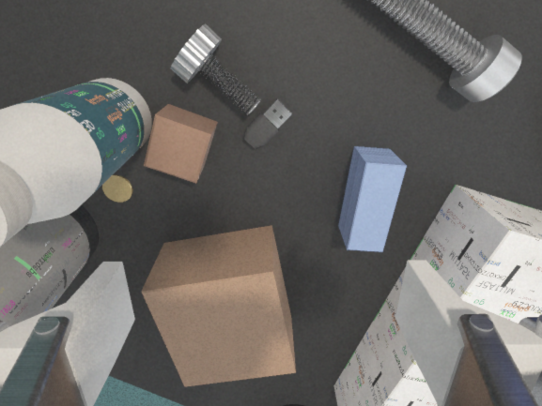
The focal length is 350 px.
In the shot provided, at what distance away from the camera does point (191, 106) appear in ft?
0.69

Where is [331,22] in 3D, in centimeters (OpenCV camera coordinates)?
(3.2, -9.7, 19.0)

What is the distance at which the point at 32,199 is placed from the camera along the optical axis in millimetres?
117

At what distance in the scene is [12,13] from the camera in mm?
187

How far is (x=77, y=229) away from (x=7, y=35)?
11.4 centimetres

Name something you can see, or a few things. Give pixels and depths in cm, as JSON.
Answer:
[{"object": "bottle", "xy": [24, 166], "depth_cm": 11.5}, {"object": "block", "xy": [179, 142], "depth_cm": 18.8}, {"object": "coin", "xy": [117, 188], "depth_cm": 23.0}, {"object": "plug", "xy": [266, 125], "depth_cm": 20.6}, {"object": "box", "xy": [223, 307], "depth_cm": 21.0}, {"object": "bolt", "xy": [202, 60], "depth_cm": 17.1}]

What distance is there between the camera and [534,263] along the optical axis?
0.19 metres

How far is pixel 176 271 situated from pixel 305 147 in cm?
11.2

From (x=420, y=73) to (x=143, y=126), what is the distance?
0.16 metres

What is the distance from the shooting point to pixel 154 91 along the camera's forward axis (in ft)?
0.67

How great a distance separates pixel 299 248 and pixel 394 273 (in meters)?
0.08

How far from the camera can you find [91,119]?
14.9cm

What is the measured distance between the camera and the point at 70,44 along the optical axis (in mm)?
194

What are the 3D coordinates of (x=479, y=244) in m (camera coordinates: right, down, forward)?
(0.117, 0.023, 0.197)

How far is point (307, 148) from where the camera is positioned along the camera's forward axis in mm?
221

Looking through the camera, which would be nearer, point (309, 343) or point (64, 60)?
point (64, 60)

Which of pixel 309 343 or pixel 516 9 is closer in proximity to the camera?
pixel 516 9
